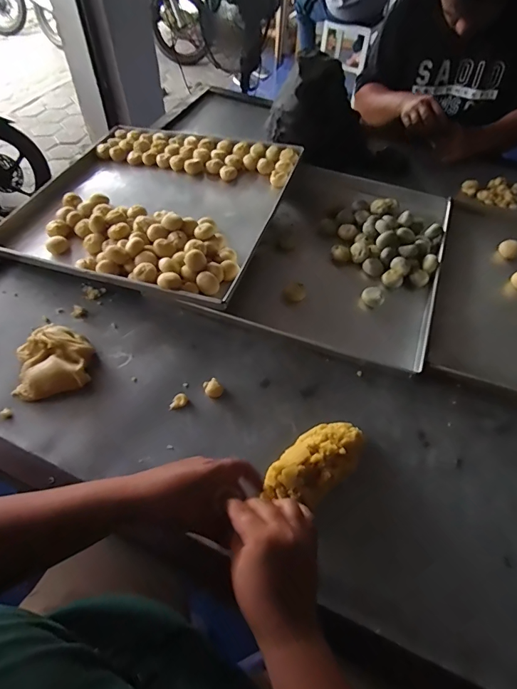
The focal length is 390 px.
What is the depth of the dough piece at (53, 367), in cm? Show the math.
Edge pixels: (16, 354), (95, 354)
Actual span ≈ 12.6 cm
Apparent span = 95 − 16 = 79 px
Depth = focal length × actual span ÷ apparent span = 390 × 12.6 ÷ 79 = 62.2 cm
